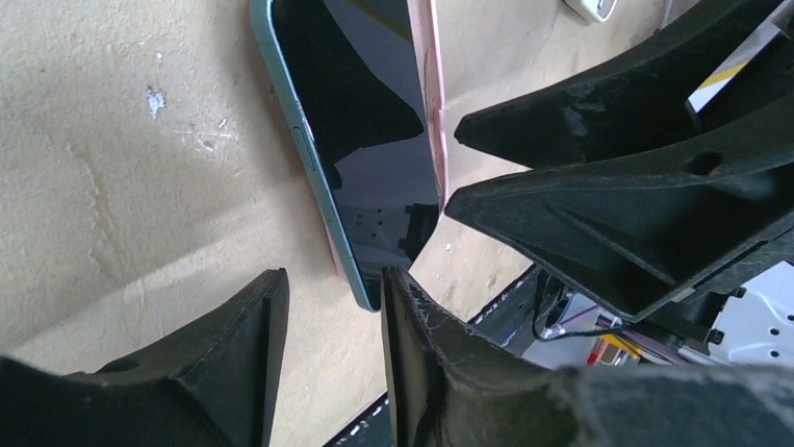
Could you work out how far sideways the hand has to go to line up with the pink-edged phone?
0.3 centimetres to the right

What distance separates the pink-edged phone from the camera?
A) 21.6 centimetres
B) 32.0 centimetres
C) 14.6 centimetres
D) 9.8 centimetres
C

